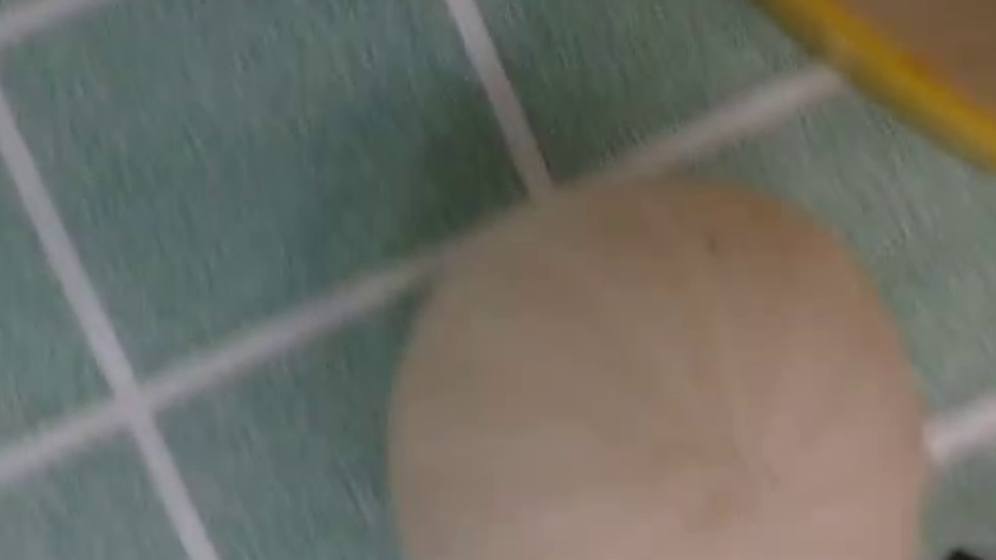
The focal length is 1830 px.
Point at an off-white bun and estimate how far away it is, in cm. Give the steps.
Pixel: (656, 402)
Endpoints: (390, 455), (926, 455)
Apparent size = 926 - 390 = 536 px
Actual size: about 4.9 cm
Distance = focal length * actual size / apparent size = 1830 * 4.9 / 536 = 16.7 cm
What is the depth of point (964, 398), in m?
0.20
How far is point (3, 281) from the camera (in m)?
0.19
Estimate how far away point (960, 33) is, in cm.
16.0
